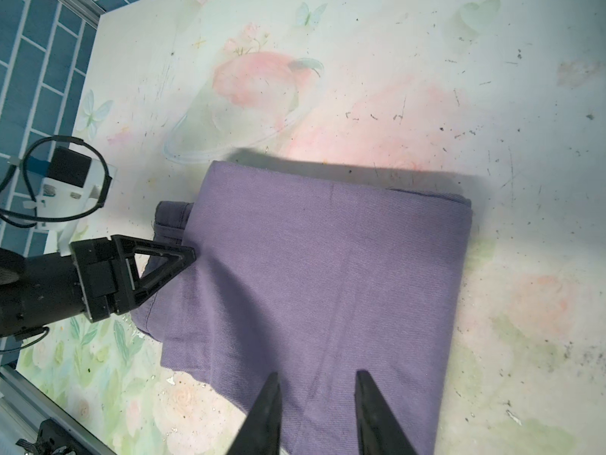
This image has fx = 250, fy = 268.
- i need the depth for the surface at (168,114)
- roughly 43.4 centimetres
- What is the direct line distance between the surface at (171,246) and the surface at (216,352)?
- roughly 11.4 centimetres
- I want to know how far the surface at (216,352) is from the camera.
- roughly 25.4 centimetres
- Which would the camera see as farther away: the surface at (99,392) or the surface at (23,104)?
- the surface at (23,104)
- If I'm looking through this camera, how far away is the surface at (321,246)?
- roughly 25.4 centimetres
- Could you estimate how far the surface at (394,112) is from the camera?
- roughly 27.1 centimetres
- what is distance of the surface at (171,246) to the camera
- roughly 27.9 centimetres
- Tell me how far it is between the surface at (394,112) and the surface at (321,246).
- roughly 15.4 centimetres
